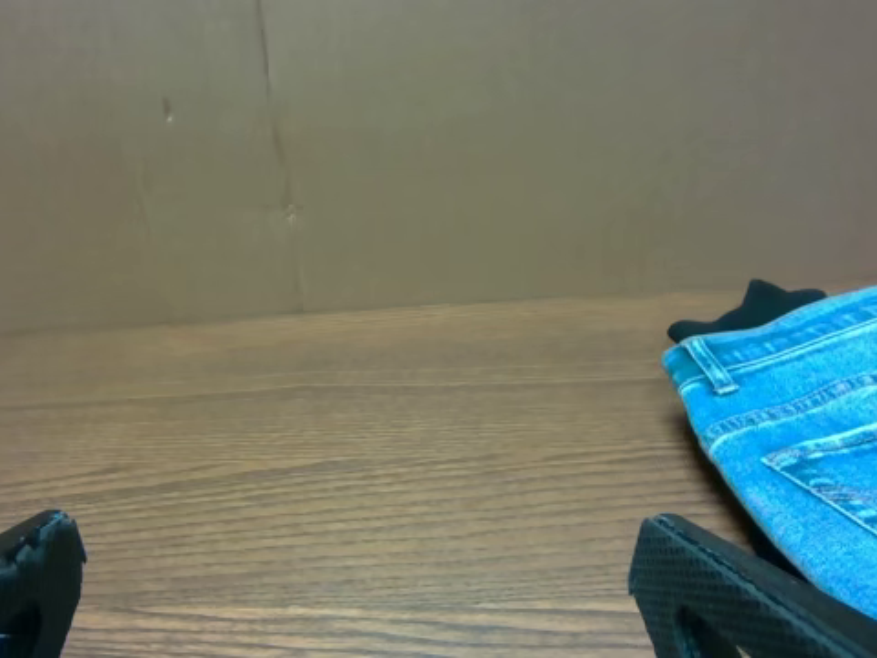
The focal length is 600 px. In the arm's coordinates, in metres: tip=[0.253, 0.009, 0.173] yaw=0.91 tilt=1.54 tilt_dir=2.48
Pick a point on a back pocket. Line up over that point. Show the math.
Back pocket: at (870, 468)
Where the gripper would land: below the picture
Offset right in the picture ≈ 0.249 m
Offset up in the picture ≈ 0.171 m
Picture right, in the arm's axes = (cos(yaw), sin(yaw)) = (cos(0.91), sin(0.91)) = (0.614, 0.790)
Picture up, in the arm's axes = (-sin(yaw), cos(yaw)) = (-0.790, 0.614)
Move = offset right * picture right + offset up * picture up = 0.249 * (0.614, 0.790) + 0.171 * (-0.790, 0.614) = (0.018, 0.302) m
New position = tip + move = (0.253, 0.009) + (0.018, 0.302) = (0.271, 0.311) m
Length of the move = sqrt(0.018^2 + 0.302^2) = 0.303 m
Already lined up (within 0.02 m)? 0.303 >= 0.02, so no
